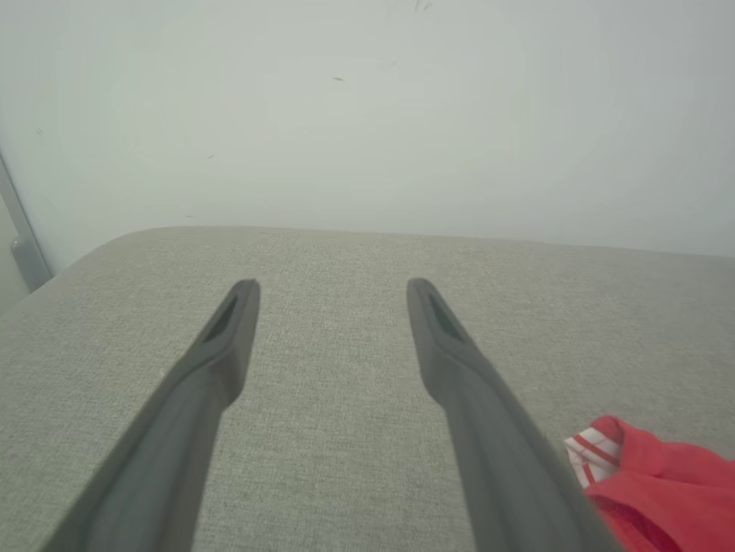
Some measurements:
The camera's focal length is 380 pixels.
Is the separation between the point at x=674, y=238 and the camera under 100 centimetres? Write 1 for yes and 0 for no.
1
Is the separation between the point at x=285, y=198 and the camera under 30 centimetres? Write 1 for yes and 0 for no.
0
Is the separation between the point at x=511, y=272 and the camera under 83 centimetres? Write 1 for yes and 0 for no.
1
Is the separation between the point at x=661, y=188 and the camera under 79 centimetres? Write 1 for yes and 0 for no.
1
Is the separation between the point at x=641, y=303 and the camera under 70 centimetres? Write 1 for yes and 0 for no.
1
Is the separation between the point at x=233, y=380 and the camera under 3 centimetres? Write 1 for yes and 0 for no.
0
